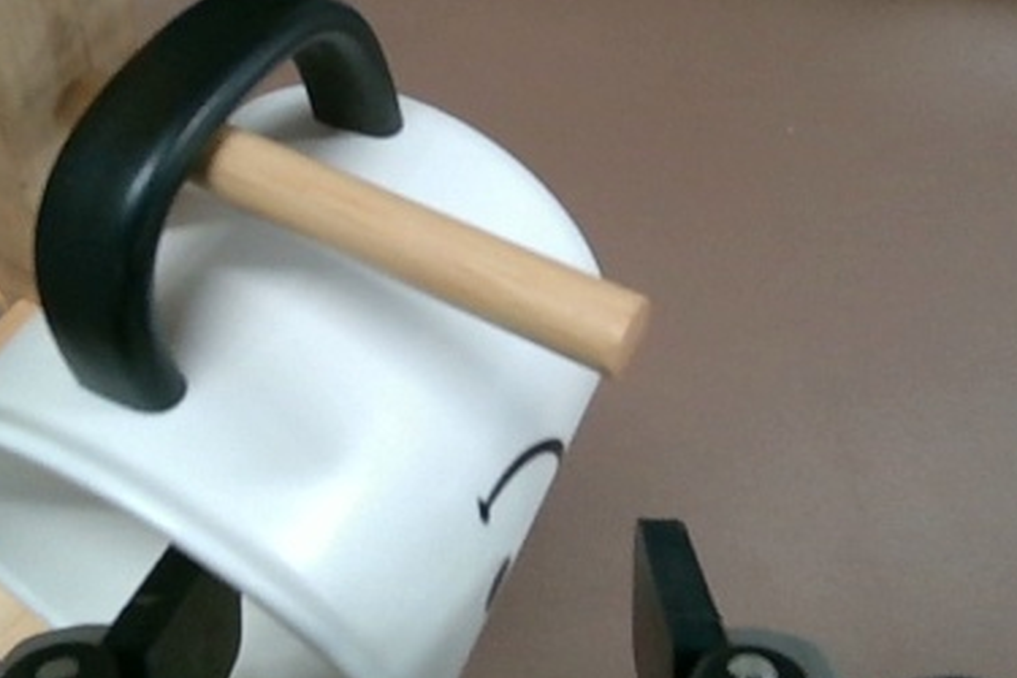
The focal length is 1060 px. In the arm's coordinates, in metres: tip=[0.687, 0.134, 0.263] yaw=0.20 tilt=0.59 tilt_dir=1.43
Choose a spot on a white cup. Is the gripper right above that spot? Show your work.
White cup: at (356, 456)
Going straight down, the gripper lands at: (433, 601)
Offset right in the picture ~ -0.015 m
Offset up in the picture ~ 0.015 m
Picture right, in the arm's axes = (cos(yaw), sin(yaw)) = (cos(0.20), sin(0.20)) = (0.980, 0.199)
Picture up, in the arm's axes = (-sin(yaw), cos(yaw)) = (-0.199, 0.980)
Move = offset right * picture right + offset up * picture up = -0.015 * (0.980, 0.199) + 0.015 * (-0.199, 0.980) = (-0.018, 0.012) m
Goal = tip + move = (0.687, 0.134) + (-0.018, 0.012) = (0.669, 0.146) m
Distance to move = sqrt((-0.018)**2 + 0.012**2) = 0.022 m
Lined up (within 0.02 m)? 0.022 >= 0.02, so no
